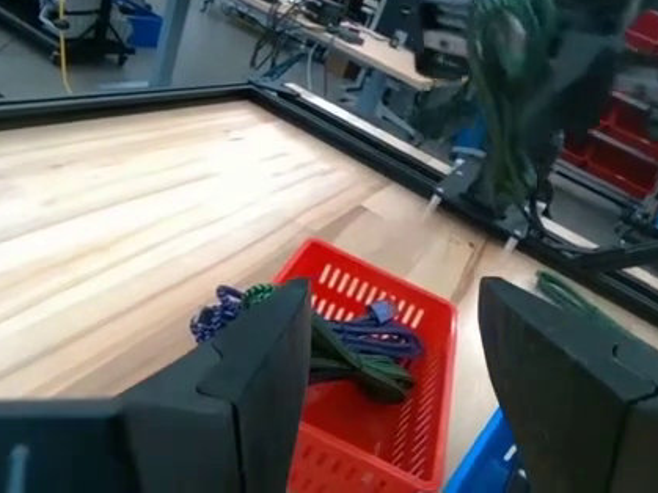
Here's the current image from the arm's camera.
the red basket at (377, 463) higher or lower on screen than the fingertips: lower
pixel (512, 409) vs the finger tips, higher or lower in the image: lower
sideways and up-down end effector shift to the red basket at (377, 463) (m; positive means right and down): (0.000, 0.113)
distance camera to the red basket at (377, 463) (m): 0.209
